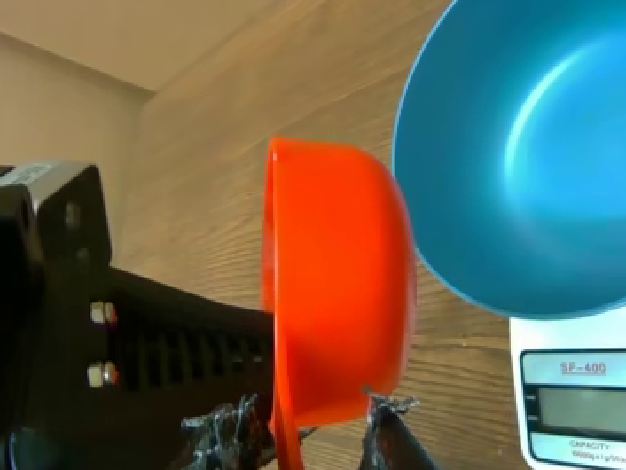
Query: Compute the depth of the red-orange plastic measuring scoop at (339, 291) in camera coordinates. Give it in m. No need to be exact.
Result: 0.11 m
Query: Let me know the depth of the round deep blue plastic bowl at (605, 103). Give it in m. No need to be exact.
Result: 0.27 m
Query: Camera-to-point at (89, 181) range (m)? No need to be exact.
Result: 0.18 m
